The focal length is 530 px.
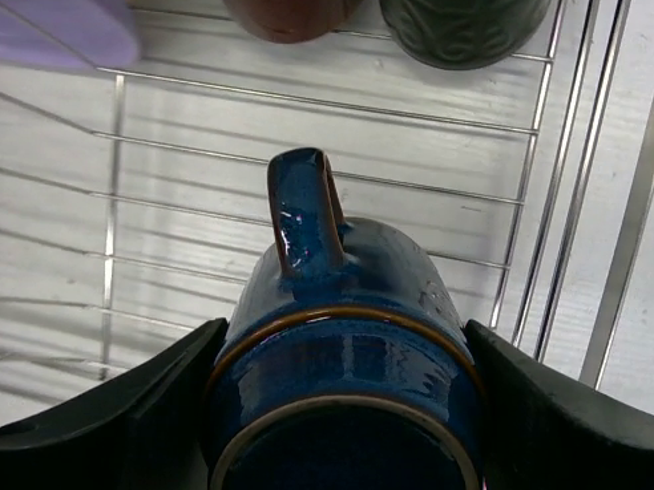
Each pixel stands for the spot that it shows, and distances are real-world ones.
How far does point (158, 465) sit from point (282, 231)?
2.09 inches

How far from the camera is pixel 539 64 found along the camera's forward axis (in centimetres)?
23.3

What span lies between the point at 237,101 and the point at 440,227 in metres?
0.120

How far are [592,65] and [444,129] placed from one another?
0.070m

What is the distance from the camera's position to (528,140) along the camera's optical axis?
0.240m

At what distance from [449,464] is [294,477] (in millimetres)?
29

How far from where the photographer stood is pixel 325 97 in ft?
0.842

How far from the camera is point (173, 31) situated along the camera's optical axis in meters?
0.267

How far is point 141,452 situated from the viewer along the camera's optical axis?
0.278 ft

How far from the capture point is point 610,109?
0.230 meters

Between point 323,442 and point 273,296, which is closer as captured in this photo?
point 323,442

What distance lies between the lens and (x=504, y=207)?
0.812 feet

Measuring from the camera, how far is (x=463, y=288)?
0.848ft

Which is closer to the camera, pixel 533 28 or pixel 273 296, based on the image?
pixel 273 296

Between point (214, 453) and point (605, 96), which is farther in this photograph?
point (605, 96)

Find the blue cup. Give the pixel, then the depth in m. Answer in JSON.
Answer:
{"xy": [344, 458], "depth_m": 0.094}

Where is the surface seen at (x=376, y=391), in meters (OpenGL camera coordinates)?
(0.009, -0.026, -0.091)

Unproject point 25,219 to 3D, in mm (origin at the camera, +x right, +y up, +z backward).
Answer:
(-174, 15, -307)
